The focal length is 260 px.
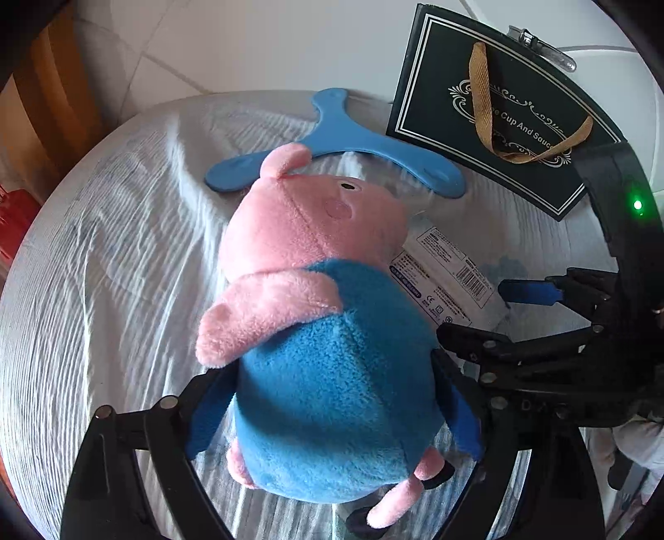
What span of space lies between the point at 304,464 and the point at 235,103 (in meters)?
0.42

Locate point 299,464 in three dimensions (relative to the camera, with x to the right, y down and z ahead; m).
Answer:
(-0.012, 0.072, 0.081)

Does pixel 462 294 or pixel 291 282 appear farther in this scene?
pixel 462 294

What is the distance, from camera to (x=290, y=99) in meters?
0.30

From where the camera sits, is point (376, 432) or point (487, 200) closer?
point (376, 432)

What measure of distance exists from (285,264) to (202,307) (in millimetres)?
100

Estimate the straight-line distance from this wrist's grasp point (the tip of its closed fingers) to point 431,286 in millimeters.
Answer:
87

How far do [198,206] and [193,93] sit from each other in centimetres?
31.9

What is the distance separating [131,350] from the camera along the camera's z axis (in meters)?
0.14

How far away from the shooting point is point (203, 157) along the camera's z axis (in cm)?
23.1

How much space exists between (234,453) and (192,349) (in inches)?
3.10

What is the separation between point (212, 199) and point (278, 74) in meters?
0.26

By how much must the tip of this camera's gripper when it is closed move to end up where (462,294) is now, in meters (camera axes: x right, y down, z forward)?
(0.095, -0.025, 0.037)

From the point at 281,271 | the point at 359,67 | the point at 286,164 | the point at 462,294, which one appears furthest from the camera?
the point at 359,67

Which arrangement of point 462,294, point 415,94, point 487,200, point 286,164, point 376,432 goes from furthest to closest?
point 487,200 > point 415,94 > point 462,294 > point 286,164 > point 376,432

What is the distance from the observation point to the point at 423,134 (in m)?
0.25

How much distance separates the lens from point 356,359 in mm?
80

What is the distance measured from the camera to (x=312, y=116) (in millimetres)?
277

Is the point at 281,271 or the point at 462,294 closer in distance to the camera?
the point at 281,271

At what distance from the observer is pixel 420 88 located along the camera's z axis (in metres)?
0.20

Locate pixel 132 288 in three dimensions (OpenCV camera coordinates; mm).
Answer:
(-164, 6, 165)

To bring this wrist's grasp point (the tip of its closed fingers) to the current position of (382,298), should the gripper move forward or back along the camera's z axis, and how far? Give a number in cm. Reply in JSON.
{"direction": "back", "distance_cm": 3.4}

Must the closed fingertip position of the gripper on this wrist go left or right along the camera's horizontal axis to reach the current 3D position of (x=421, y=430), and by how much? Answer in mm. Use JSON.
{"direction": "right", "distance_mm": 36}

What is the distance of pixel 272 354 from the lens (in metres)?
0.09

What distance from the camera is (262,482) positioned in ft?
0.29

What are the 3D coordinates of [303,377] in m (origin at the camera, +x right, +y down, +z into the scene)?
(-0.009, 0.033, 0.083)

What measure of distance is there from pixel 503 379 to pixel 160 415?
0.13m
